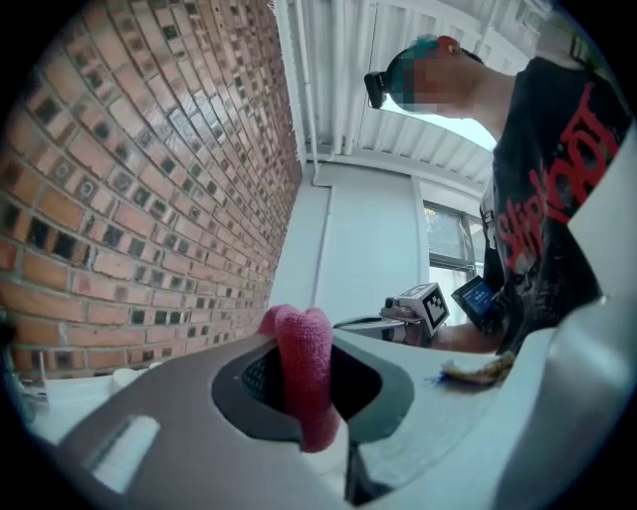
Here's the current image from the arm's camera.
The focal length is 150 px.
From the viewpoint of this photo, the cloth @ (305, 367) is 0.069 m away.
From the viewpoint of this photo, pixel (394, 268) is 1.310 m away.
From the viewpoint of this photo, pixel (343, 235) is 1.436 m away.
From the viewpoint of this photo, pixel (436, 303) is 0.199 m away.
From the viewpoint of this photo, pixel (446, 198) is 1.668 m away.
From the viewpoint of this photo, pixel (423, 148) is 1.455 m away.
